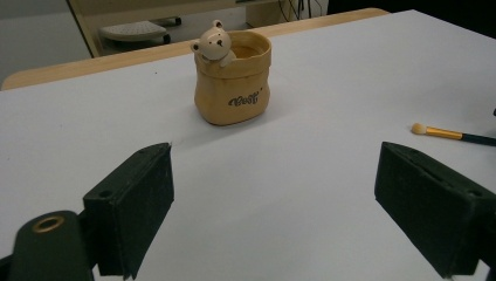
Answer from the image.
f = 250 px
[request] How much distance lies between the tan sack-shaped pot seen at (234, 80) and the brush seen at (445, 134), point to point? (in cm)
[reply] 23.3 centimeters.
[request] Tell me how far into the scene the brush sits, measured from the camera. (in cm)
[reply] 27.2 centimeters.
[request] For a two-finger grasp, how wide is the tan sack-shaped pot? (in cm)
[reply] 7.3 centimeters.
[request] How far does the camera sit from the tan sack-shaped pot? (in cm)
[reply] 24.6 centimeters.
